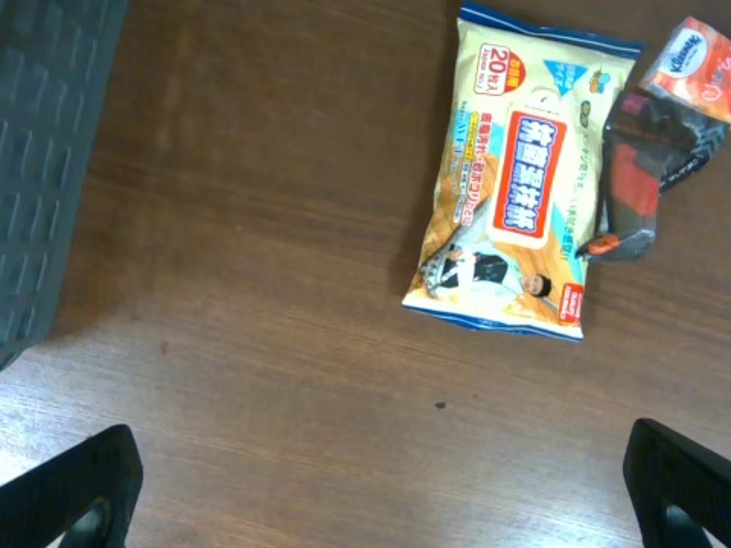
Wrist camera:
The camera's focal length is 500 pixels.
From the camera's view, to which side is the yellow pack displaced from the gripper, right or left?
a) right
b) left
a
Does nudging the small orange packet near 705,75 on its right side, as the camera sees it, move it farther or closer, relative to the yellow pack?
a) farther
b) closer
b
Hooking the small orange packet near 705,75 and towing it rightward across the picture would take it which way, away from the centre or toward the centre?
a) toward the centre
b) away from the centre
b
Which way must the camera pan, right or left, for the dark small packet near 664,139 to arrive at the middle of the frame?
a) left
b) right
b
